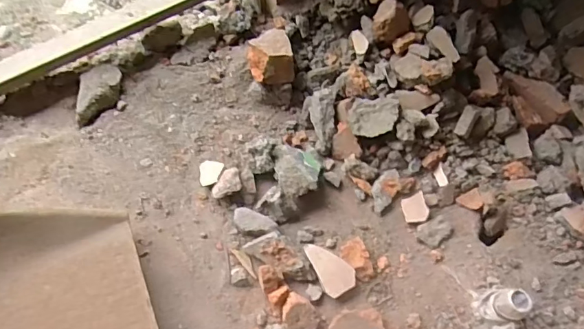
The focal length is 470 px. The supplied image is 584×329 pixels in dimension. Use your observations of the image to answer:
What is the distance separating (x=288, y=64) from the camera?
623 millimetres

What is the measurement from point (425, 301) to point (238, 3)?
0.514 metres

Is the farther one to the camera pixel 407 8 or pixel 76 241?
pixel 407 8

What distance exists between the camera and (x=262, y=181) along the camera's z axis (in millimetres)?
609

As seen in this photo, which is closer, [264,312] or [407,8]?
[264,312]

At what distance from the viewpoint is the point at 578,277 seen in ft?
1.835

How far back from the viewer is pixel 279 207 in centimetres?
57.0

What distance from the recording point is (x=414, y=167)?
0.615 metres

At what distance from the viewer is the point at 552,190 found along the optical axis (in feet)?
1.945

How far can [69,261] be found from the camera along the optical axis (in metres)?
0.504

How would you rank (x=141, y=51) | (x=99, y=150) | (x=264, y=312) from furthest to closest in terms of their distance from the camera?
(x=141, y=51) → (x=99, y=150) → (x=264, y=312)

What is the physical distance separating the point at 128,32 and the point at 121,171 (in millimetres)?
199

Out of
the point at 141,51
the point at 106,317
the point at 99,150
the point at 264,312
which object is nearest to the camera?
the point at 106,317

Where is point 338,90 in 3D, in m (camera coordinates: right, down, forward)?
(0.065, -0.104, 0.652)

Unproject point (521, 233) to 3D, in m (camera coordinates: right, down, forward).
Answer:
(0.283, 0.085, 0.575)

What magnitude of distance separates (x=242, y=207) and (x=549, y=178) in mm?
395

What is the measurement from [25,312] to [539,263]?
57.5 centimetres

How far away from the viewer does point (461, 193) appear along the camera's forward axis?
0.594 metres

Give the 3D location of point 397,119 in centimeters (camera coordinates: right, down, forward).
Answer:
(13.5, -5.7, 59.3)

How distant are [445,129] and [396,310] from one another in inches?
9.42

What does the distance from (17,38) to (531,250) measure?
0.797 m

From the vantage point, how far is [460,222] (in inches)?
22.79
